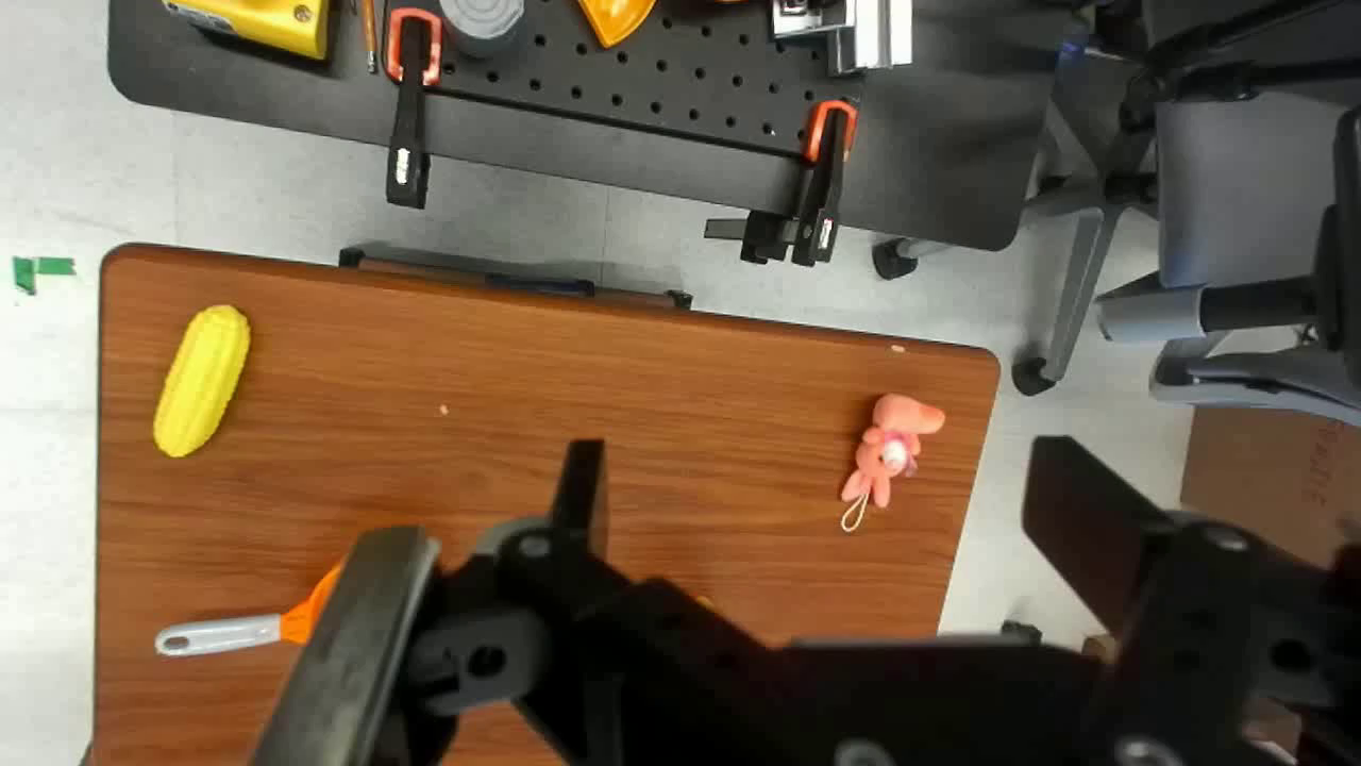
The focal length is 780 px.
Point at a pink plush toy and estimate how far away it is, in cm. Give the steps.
Location: (905, 418)
Opposite edges: (851, 530), (916, 400)
Size in pixels = sqrt((916 - 851)^2 + (530 - 400)^2) = 145 px
True size ≈ 11.4 cm
Depth = focal length * true size / size in pixels = 780 * 11.4 / 145 = 61.3 cm
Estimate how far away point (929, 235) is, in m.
0.568
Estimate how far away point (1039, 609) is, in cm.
160.8
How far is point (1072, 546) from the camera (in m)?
0.144
